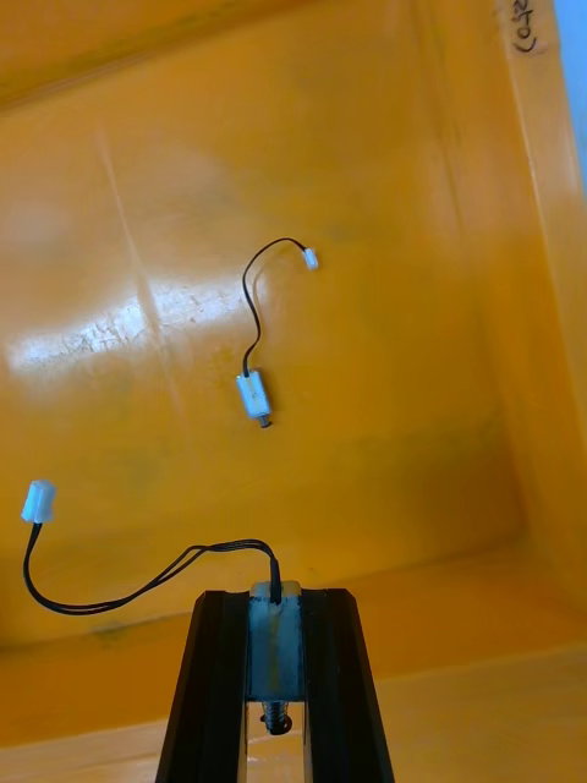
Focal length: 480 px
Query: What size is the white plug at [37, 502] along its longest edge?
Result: about 2.5 centimetres
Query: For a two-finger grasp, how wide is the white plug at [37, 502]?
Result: about 1.5 centimetres
